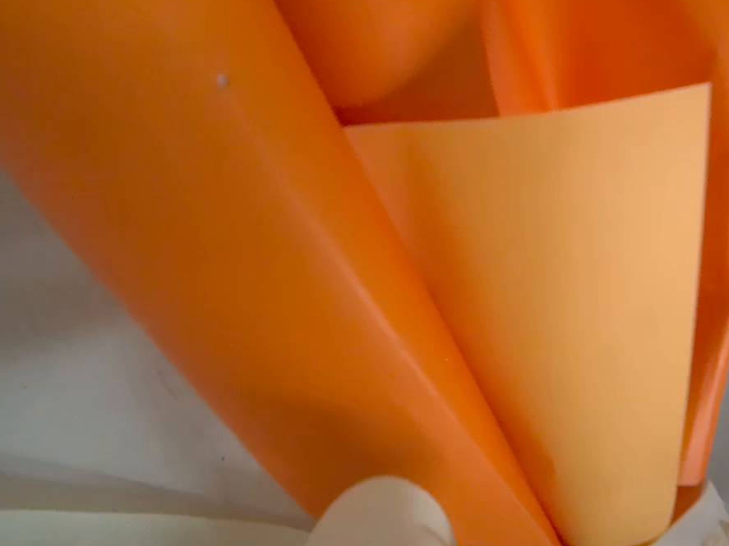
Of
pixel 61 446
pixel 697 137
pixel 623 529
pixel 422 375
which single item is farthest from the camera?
pixel 61 446

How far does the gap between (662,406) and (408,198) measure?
0.07 m

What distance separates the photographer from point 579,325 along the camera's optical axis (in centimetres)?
9.7

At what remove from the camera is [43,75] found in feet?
0.25

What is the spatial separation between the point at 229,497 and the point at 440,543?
0.302ft

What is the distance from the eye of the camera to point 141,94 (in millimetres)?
77

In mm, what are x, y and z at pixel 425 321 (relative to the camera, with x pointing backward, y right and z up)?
(-101, 12, -8)

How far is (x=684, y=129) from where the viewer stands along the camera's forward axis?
0.256 feet

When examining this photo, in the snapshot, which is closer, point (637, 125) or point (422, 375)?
point (637, 125)

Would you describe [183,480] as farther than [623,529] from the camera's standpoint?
Yes

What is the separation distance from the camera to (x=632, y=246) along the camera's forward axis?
8.8cm

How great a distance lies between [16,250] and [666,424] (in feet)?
0.51

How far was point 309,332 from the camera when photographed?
94 mm

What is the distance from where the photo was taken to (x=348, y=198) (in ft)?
0.29

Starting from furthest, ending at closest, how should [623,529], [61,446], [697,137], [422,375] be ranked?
[61,446] → [623,529] → [422,375] → [697,137]

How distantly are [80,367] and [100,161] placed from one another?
0.09m

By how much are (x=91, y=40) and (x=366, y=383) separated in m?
0.06

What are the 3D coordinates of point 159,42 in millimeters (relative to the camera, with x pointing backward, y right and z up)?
(-74, -24, 27)

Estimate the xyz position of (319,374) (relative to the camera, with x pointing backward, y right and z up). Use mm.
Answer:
(-98, -7, -16)

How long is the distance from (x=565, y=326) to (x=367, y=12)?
0.06 meters

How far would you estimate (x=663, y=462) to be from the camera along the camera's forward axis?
0.11 meters

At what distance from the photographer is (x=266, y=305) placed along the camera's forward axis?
0.09 meters

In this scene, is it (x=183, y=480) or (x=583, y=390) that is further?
(x=183, y=480)
